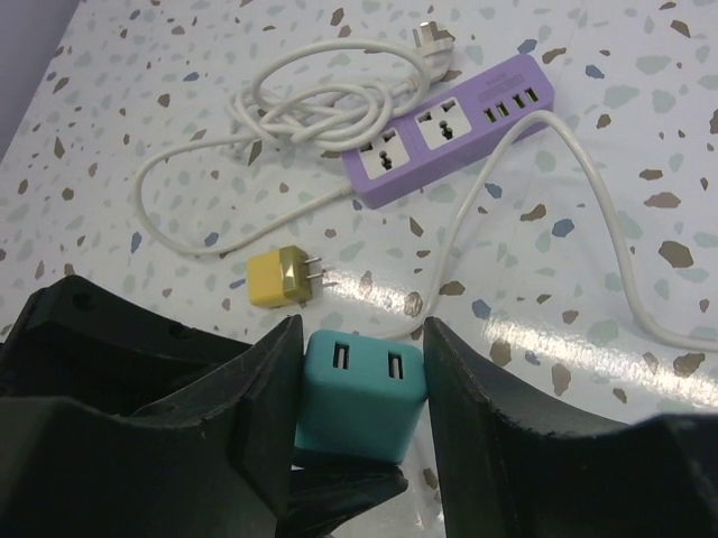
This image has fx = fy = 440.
lens-to-teal USB plug distance: 5.1 inches
the teal USB plug grip opening: 1.4 inches
